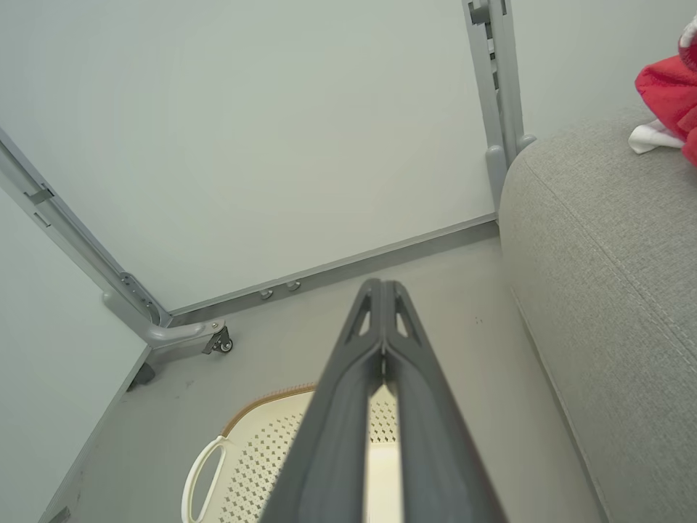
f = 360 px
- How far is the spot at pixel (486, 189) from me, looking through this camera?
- ~765 mm.
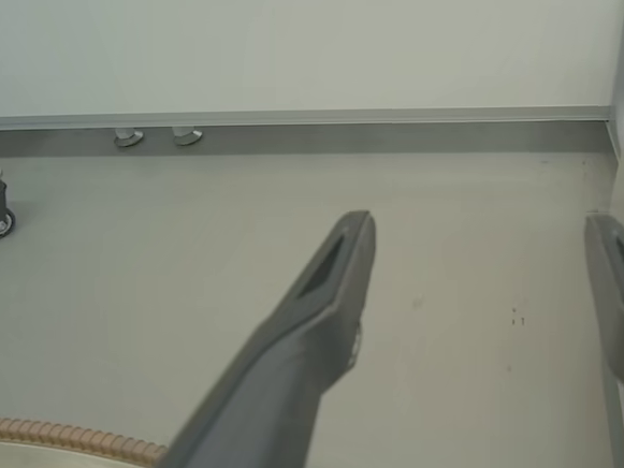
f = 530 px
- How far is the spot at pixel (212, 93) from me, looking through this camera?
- ~664 mm.
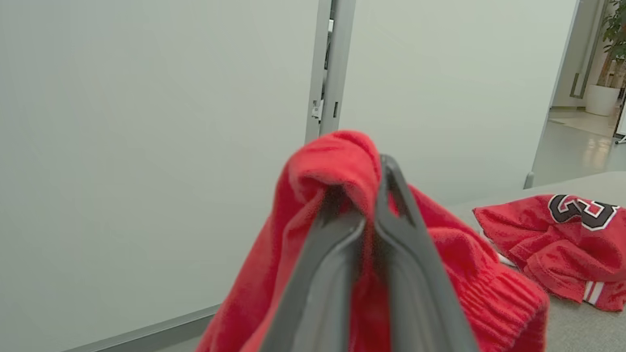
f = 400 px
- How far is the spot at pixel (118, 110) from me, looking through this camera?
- ~601 mm.
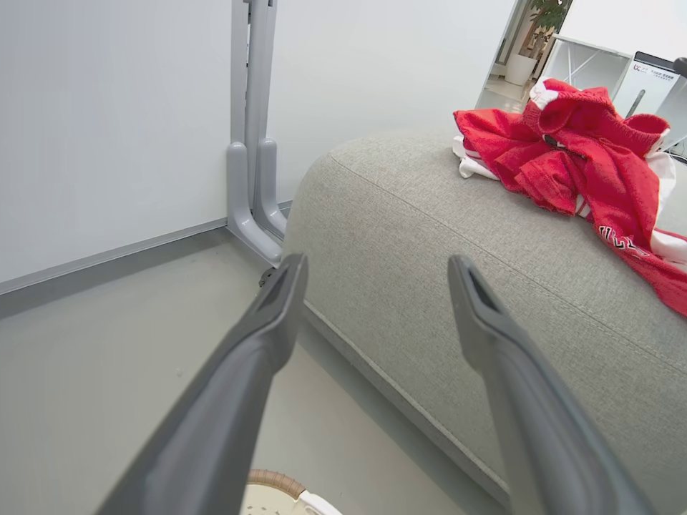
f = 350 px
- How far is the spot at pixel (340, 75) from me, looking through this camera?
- ~712 mm.
